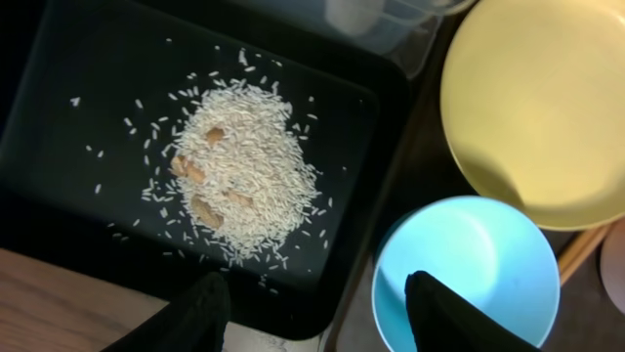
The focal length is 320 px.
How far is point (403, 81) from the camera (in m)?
0.194
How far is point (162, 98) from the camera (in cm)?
22.5
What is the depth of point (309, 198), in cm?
23.3
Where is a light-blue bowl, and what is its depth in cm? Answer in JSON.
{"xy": [467, 240], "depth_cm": 23.8}
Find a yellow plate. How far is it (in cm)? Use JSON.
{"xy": [532, 89], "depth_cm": 23.7}
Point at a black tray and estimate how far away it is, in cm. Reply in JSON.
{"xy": [104, 59], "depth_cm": 22.2}
